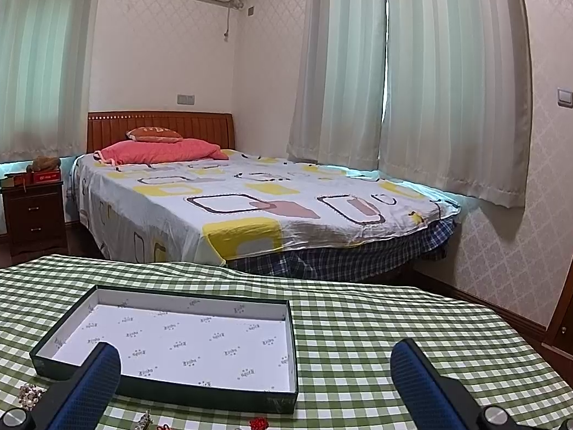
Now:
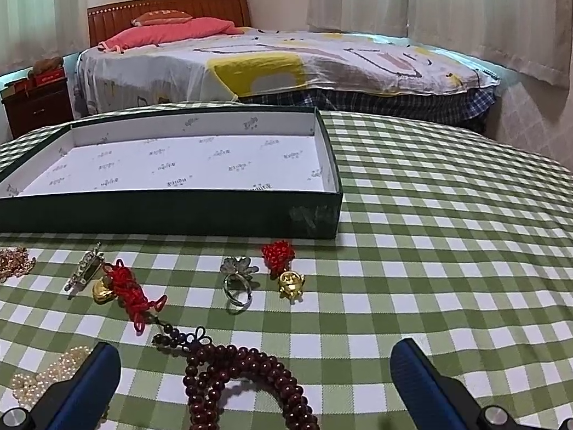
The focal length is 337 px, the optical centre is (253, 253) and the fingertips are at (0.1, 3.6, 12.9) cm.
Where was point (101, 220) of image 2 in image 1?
[142, 391]
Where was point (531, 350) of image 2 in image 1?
out of view
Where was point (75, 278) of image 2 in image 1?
out of view
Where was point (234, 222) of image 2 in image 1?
[230, 399]
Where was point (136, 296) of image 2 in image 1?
out of view
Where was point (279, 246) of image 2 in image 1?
[259, 421]
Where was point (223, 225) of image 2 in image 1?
[223, 400]
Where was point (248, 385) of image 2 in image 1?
out of view
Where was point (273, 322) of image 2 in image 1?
out of view
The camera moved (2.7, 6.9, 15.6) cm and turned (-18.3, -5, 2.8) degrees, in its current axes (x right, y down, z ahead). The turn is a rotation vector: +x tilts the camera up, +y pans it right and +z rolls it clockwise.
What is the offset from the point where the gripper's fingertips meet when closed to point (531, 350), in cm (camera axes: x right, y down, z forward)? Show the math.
In image 1: out of view, so can't triangulate
Depth by eye ≈ 13.6 cm
Right of the camera ≈ 15.8 cm
Down from the camera ≈ 5.6 cm
Offset = (right, down, depth) - fingertips = (15.8, 5.6, 13.6) - (0.1, 3.6, 12.9) = (15.7, 2.0, 0.7) cm
Would closing now pinch that exact spot? no
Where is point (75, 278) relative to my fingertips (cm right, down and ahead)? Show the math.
In image 1: out of view, so can't triangulate
Depth by eye ≈ 18.8 cm
Right of the camera ≈ -11.1 cm
Down from the camera ≈ 1.6 cm
Offset = (right, down, depth) - fingertips = (-11.1, 1.6, 18.8) - (0.1, 3.6, 12.9) = (-11.2, -2.0, 5.9) cm
Would closing now pinch that exact spot? no
